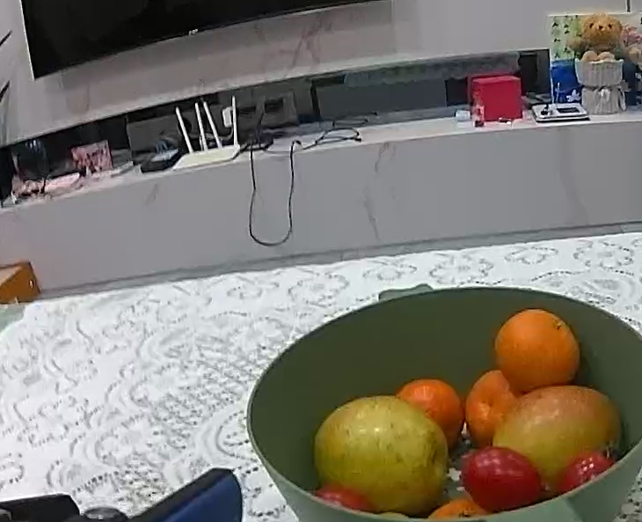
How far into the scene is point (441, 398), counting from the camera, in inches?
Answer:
14.3 inches.
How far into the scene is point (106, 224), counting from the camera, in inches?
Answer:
80.1 inches.
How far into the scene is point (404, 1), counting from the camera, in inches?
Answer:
74.5 inches.
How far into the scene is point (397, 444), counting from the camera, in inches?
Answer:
12.0 inches.
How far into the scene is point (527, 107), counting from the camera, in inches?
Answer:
75.2 inches.
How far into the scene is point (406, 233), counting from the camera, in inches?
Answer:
74.2 inches.
